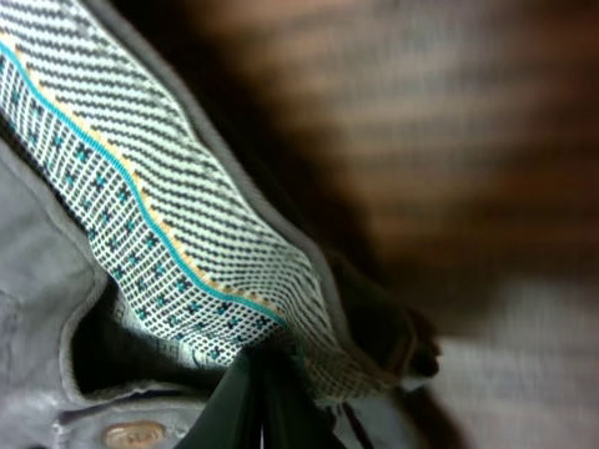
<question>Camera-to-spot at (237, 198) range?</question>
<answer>8.3 cm.</answer>
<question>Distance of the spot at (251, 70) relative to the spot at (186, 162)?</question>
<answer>2.3 cm.</answer>
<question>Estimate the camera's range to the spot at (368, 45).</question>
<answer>6.9 cm.</answer>
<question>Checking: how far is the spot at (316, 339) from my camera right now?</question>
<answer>9.1 cm.</answer>
